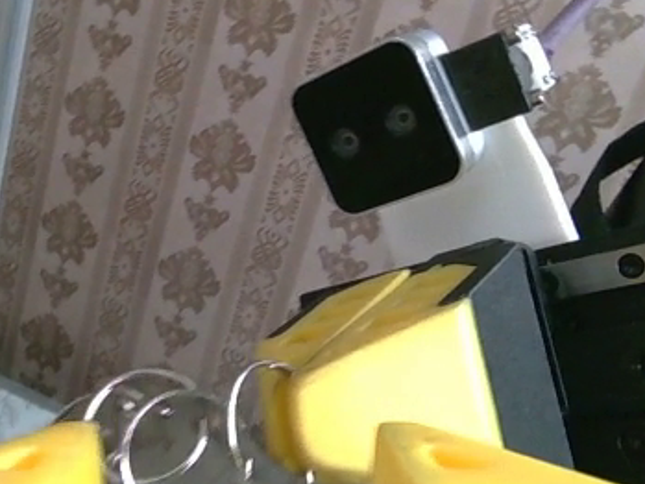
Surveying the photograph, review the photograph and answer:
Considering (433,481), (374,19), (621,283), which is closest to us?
(433,481)

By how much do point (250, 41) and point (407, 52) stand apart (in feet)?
1.61

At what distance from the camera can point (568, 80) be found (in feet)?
2.01

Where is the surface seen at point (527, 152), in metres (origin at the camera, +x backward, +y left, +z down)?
(-0.196, -0.053, -0.024)

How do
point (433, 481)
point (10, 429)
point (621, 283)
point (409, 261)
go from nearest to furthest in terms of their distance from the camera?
point (433, 481), point (621, 283), point (409, 261), point (10, 429)

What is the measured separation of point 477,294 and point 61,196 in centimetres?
66.8

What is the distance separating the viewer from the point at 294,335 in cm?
15.6

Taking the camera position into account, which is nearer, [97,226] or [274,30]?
[274,30]

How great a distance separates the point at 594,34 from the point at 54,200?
53.3 cm

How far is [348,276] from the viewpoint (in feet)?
2.28

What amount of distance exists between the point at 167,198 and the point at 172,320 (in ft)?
0.42

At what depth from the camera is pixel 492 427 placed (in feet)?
0.43

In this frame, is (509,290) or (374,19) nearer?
(509,290)

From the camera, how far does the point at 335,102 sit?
0.657ft

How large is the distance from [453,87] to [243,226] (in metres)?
0.52

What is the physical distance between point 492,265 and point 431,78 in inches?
2.35

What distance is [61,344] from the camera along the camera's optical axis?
78.1cm

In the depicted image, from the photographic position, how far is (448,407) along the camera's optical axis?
129 millimetres

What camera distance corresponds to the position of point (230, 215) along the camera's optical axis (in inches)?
27.56

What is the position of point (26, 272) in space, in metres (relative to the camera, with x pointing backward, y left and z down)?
(-0.765, 0.326, 0.035)

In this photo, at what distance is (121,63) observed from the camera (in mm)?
679

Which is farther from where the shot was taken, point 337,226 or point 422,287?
point 337,226

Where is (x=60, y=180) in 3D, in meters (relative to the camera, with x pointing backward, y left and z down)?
(-0.727, 0.275, -0.064)
